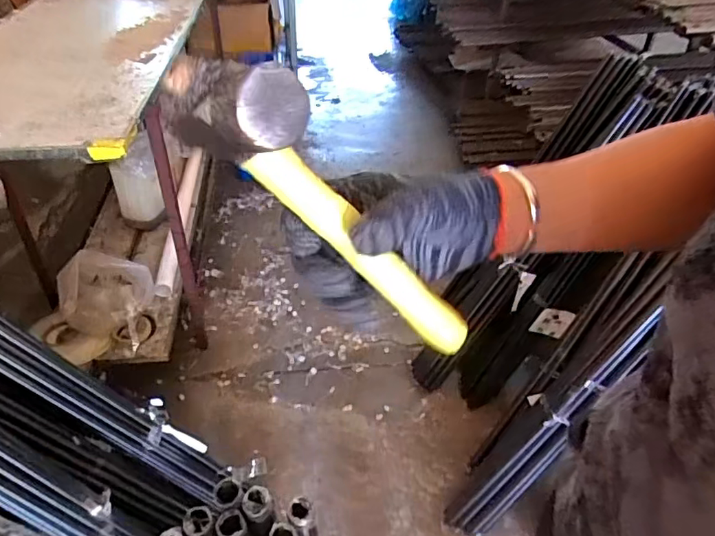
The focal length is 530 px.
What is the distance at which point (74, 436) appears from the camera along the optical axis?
2.996 feet

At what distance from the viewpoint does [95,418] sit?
904 millimetres

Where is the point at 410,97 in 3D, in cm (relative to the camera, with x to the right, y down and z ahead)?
(27.2, -92.1, 282.8)

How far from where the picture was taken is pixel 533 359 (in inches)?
54.00

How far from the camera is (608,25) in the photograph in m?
2.211

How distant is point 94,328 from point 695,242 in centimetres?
124.7

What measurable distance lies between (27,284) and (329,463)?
40.94 inches

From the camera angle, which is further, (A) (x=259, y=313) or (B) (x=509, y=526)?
(A) (x=259, y=313)

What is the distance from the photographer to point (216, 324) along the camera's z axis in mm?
1668

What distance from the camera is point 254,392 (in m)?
1.504

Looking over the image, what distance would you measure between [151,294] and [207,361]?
1.134 ft

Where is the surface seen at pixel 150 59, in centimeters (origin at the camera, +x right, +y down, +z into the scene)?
(-50.8, -51.0, 122.7)

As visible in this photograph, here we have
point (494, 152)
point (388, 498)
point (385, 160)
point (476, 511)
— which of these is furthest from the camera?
point (385, 160)

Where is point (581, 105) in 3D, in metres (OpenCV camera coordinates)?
(0.505, -0.373, 1.237)

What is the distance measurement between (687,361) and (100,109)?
1053mm

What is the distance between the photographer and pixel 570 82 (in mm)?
1814

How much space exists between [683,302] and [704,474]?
74mm

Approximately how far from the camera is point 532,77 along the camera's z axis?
5.941 feet

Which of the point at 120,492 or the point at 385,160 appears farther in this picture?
the point at 385,160

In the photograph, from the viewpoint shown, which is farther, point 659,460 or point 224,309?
point 224,309

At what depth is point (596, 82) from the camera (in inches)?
48.28

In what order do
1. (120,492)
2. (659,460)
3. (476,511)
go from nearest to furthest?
(659,460)
(120,492)
(476,511)

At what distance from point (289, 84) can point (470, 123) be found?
227.7 centimetres
